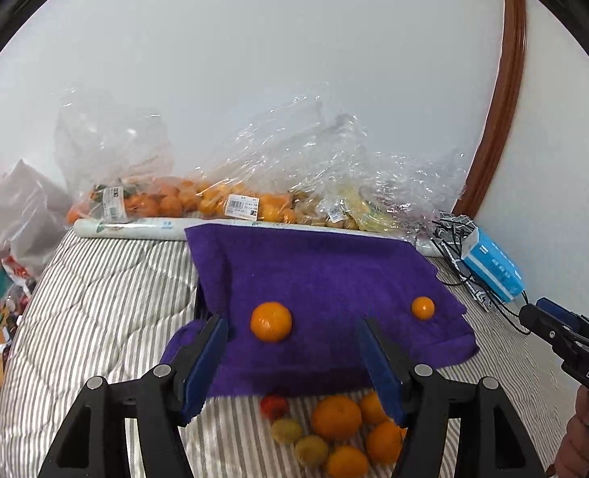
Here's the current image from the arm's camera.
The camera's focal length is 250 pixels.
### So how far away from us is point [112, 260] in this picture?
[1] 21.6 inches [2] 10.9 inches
[2]

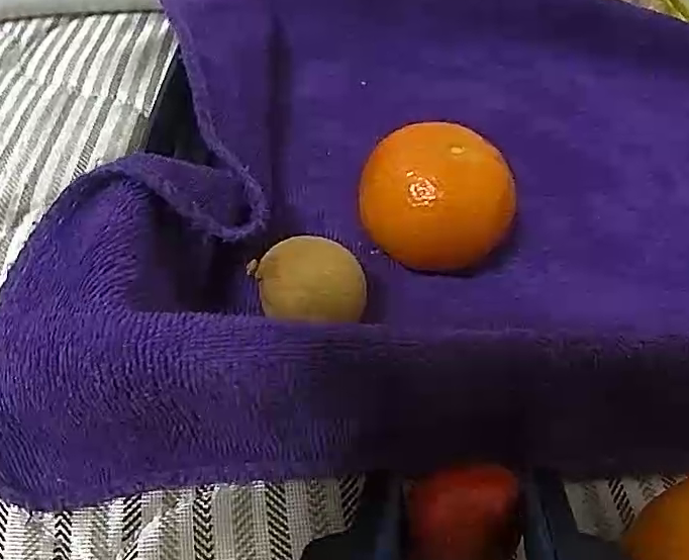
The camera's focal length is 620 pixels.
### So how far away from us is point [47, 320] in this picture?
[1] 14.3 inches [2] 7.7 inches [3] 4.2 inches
[3]

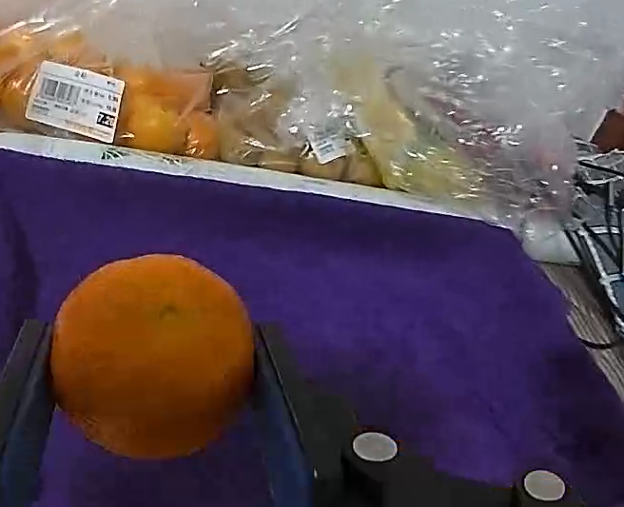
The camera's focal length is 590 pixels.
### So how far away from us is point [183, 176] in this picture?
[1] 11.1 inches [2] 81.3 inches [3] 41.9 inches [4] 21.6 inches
[1]

